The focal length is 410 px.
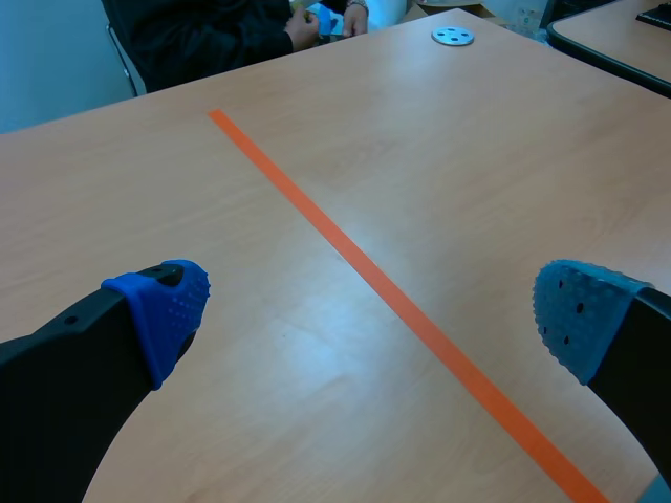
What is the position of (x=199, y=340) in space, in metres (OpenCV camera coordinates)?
(-0.112, 0.065, 0.331)

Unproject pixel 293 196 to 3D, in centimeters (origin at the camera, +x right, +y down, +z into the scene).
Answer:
(-4.8, -6.6, 43.5)

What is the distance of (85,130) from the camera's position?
497 mm

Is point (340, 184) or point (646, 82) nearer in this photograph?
point (340, 184)

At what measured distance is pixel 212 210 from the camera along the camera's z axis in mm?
420

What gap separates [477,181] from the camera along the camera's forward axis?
0.45 metres

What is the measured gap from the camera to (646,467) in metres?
0.28

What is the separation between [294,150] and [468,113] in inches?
9.28

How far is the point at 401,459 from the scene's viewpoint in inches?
11.10

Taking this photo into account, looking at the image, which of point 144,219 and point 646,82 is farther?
point 646,82

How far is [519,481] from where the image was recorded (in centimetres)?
27.5

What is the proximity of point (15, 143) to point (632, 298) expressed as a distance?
0.61 meters

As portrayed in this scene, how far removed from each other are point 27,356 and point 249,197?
38.2 cm

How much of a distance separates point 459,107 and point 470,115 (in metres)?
0.02

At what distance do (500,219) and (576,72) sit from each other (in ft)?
1.21

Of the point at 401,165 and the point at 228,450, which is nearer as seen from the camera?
the point at 228,450

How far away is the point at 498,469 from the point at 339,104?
1.458 ft

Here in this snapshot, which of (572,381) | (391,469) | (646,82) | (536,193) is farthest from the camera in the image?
(646,82)

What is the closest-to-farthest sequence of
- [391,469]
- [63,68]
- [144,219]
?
1. [391,469]
2. [144,219]
3. [63,68]

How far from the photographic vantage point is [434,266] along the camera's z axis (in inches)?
15.03

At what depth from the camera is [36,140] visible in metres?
0.48

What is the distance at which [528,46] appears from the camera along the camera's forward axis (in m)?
0.67

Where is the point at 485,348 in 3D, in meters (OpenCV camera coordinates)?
(0.119, 0.072, 0.333)
